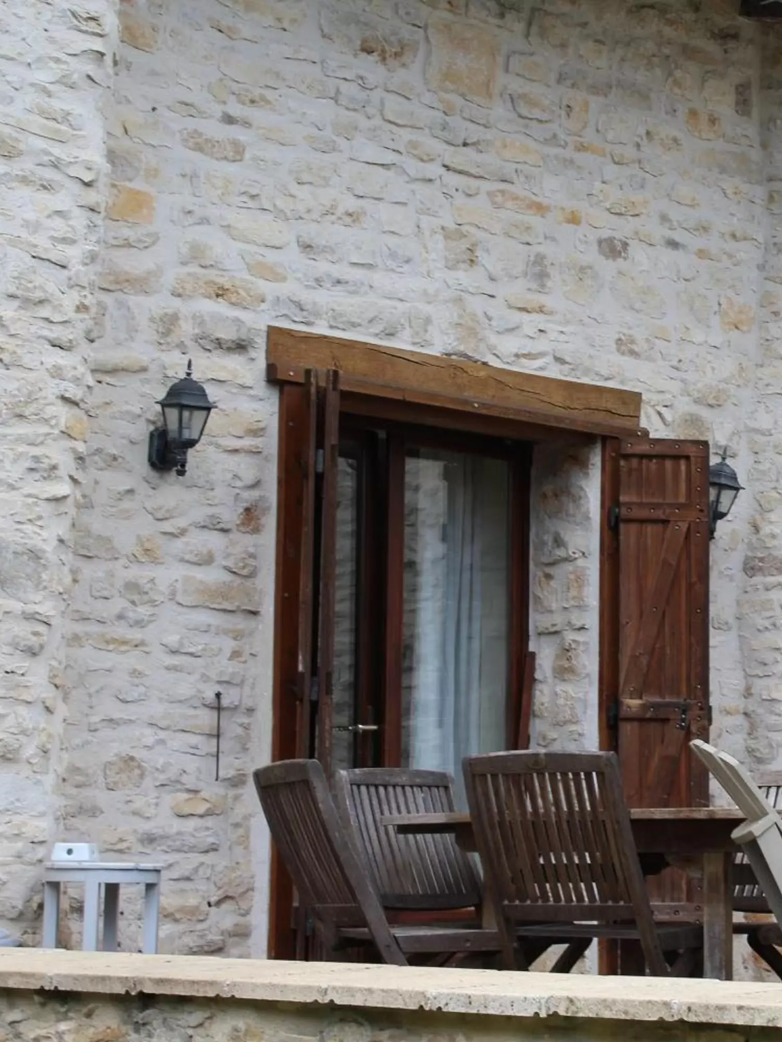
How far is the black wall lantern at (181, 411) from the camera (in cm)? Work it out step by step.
Edge pixels: (190, 360), (151, 465)
Physical size ≈ 34.4 cm
Size in the image = sqrt((190 - 151)^2 + (465 - 360)^2) = 112 px
Focal length ≈ 2050 px
Depth = focal length * physical size / size in the image = 2050 * 34.4 / 112 = 629.6 cm
